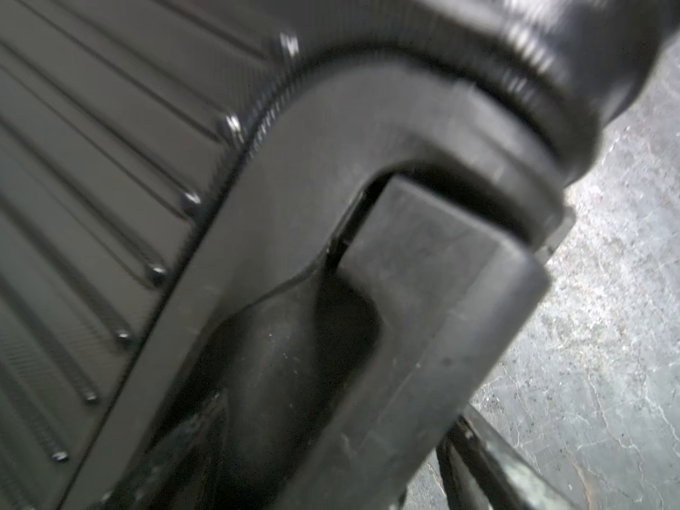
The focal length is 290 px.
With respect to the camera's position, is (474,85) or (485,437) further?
(485,437)

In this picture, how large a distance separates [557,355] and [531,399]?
3.8 cm

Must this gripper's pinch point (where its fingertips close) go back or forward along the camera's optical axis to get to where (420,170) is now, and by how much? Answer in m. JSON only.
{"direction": "back", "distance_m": 0.038}

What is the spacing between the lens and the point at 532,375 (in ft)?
0.773

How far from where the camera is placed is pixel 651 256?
22.4 centimetres

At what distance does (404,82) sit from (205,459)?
10.0cm

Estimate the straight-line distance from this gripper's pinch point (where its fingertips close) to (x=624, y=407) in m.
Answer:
0.254

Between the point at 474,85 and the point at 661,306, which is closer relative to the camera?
the point at 474,85

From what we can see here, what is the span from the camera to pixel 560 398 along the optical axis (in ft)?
0.757

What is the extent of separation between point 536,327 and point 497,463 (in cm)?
20.5

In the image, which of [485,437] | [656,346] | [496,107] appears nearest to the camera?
[496,107]

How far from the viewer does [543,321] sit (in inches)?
9.31

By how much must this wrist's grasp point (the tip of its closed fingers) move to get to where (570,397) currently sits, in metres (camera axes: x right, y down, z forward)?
(0.180, 0.055, 0.133)

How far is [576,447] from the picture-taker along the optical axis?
227 millimetres

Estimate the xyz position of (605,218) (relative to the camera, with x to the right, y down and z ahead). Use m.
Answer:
(0.208, -0.027, 0.232)

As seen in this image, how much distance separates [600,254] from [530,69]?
24.8 cm

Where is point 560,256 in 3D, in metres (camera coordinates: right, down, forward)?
(0.176, 0.000, 0.237)

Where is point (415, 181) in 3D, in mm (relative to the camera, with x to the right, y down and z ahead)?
(16, -15, 60)

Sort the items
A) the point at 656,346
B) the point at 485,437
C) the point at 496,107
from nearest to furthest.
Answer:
1. the point at 496,107
2. the point at 485,437
3. the point at 656,346

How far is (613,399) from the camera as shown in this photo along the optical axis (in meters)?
0.224

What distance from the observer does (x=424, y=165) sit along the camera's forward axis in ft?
0.192

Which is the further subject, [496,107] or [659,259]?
[659,259]

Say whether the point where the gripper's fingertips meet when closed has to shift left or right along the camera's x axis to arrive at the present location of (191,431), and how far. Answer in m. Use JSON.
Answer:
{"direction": "left", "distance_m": 0.034}

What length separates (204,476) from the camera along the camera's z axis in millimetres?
78

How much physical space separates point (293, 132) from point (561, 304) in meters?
0.259

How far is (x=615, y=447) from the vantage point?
0.222 meters

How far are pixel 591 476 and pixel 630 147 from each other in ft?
0.777
